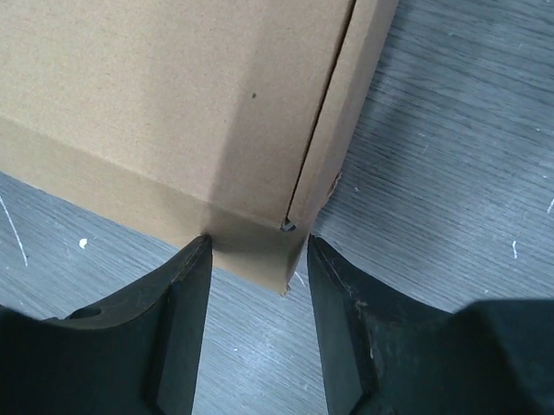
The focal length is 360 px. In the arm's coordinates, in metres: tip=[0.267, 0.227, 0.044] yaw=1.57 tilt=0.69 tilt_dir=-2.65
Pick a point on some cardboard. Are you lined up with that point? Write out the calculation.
Cardboard: pixel (185, 106)
Spot straight below the gripper: (257, 242)
Error right in the image ≈ -0.016 m
Error up in the image ≈ 0.055 m
Image right, in the arm's axes = (cos(yaw), sin(yaw)) = (cos(1.57), sin(1.57)) = (0.001, 1.000)
Image up, in the arm's axes = (-sin(yaw), cos(yaw)) = (-1.000, 0.001)
Move = error right × image right + error up × image up = -0.016 × (0.001, 1.000) + 0.055 × (-1.000, 0.001) = (-0.055, -0.016) m
New position = tip + move = (0.267, 0.227) + (-0.055, -0.016) = (0.212, 0.211) m
Distance to move = √((-0.055)² + (-0.016)²) = 0.057 m
Lined up (within 0.02 m)? 0.057 ≥ 0.02, so no
